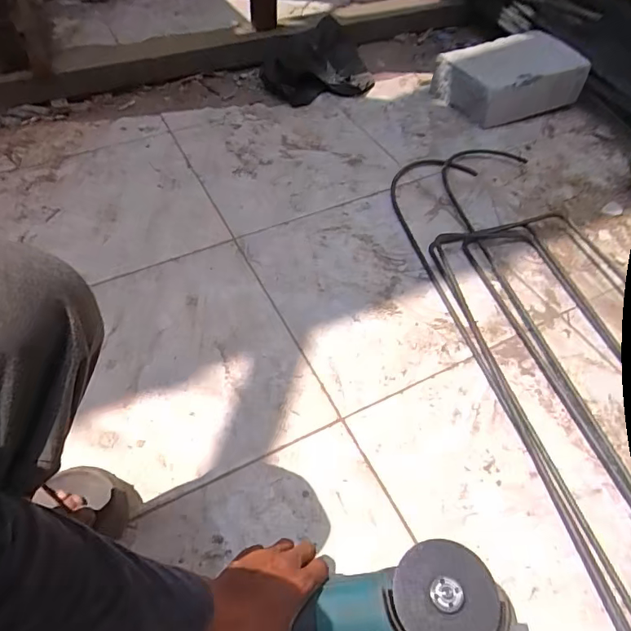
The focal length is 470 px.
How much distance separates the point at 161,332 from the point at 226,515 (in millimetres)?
295

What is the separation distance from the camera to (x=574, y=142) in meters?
1.080

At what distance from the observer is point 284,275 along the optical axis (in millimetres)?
805

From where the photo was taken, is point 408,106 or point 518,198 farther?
point 408,106

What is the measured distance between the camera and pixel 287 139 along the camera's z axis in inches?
41.68

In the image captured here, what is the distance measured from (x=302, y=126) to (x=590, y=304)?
28.13 inches

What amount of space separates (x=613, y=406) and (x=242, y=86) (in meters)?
1.084

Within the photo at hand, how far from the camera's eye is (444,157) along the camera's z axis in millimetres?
1005

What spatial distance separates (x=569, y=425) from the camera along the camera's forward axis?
64.2 cm

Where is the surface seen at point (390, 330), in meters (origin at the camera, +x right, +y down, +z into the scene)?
(0.115, 0.023, 0.727)

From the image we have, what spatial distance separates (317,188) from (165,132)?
398 mm

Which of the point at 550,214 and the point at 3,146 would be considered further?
the point at 3,146

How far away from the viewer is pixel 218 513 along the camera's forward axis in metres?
0.558

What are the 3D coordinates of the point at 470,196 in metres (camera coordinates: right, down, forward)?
(0.309, -0.236, 0.941)

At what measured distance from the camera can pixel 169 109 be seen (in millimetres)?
1140

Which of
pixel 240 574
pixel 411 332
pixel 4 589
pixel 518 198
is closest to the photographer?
pixel 4 589

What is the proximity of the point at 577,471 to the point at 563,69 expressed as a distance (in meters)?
0.920

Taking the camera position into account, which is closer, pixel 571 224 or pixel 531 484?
pixel 531 484

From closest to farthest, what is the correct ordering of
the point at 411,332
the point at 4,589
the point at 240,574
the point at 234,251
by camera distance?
the point at 4,589
the point at 240,574
the point at 411,332
the point at 234,251

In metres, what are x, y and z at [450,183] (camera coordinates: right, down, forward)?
(0.270, -0.263, 0.947)

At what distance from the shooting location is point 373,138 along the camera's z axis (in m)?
1.087

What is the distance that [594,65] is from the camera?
3.579 ft

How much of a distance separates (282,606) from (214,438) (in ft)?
0.814
